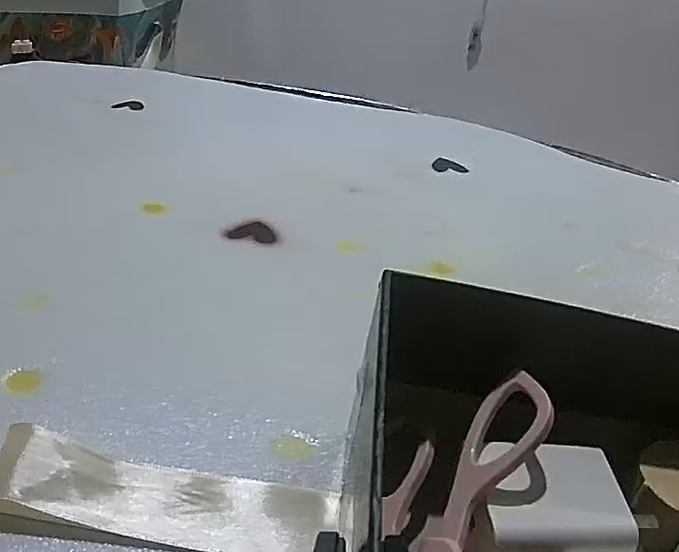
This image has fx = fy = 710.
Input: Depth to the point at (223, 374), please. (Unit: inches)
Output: From where the picture was taken, the point at (223, 374) is about 11 inches away.
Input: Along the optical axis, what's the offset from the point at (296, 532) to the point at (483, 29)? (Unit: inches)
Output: The depth gap between the point at (296, 532) and the farther point at (483, 29) is 40 inches.
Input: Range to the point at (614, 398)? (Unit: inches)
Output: The point at (614, 398) has a depth from the camera of 9 inches.
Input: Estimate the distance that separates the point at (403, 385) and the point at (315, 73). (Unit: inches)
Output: The point at (315, 73) lies at a distance from the point at (403, 385) of about 45 inches.
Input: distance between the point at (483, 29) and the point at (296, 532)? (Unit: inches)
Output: The point at (483, 29) and the point at (296, 532) are 47 inches apart.
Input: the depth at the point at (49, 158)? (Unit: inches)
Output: The camera depth at the point at (49, 158) is 17 inches.
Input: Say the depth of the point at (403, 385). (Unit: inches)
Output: The point at (403, 385) is at a depth of 9 inches.
